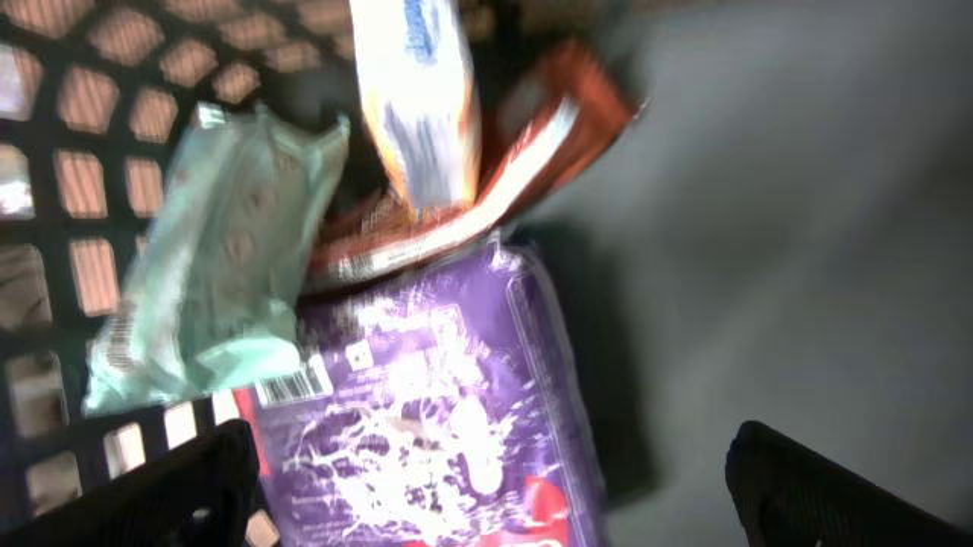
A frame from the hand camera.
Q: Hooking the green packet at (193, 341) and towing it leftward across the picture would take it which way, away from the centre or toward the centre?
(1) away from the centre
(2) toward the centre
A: 1
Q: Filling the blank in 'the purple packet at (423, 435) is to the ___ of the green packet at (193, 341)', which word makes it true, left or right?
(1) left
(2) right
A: 2
